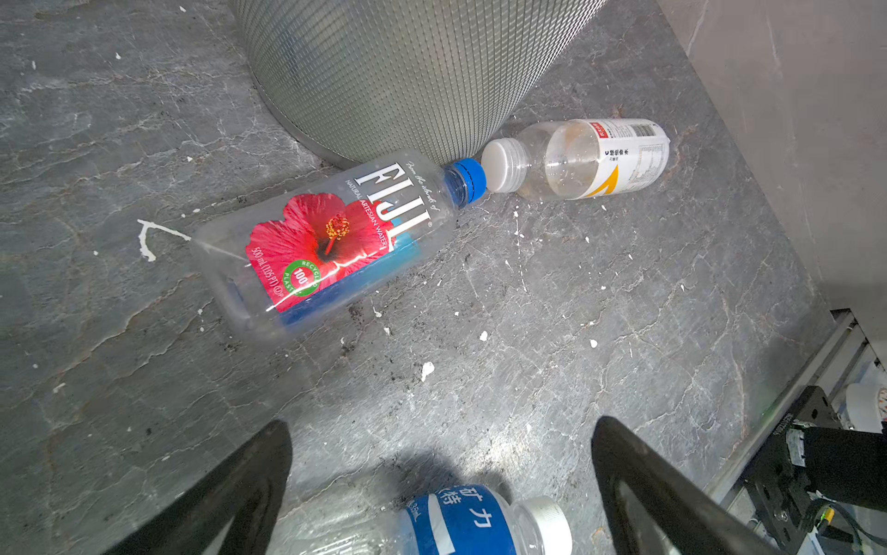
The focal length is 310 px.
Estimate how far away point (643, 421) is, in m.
0.278
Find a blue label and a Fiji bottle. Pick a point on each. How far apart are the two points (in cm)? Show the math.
Blue label: pixel (460, 525), depth ≈ 15.3 cm
Fiji bottle: pixel (294, 255), depth ≈ 14.5 cm
Offset in the image plane ≈ 14.7 cm
Depth offset = 15.3 − 14.5 = 0.8 cm
Total distance = √(offset in the image plane² + depth offset²) = √(14.7² + 0.8²) = 14.7 cm
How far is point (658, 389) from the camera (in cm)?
29.5
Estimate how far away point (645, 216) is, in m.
0.363
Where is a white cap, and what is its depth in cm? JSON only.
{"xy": [503, 158], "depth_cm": 24.2}
